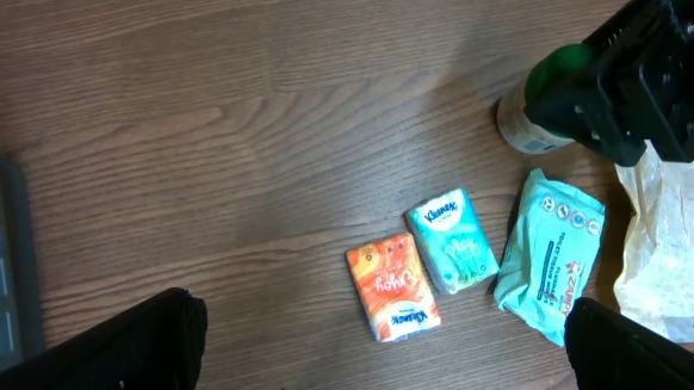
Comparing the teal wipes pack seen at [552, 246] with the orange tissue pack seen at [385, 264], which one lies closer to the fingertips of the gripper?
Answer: The orange tissue pack
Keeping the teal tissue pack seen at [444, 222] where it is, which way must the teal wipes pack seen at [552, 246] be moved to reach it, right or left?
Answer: Left
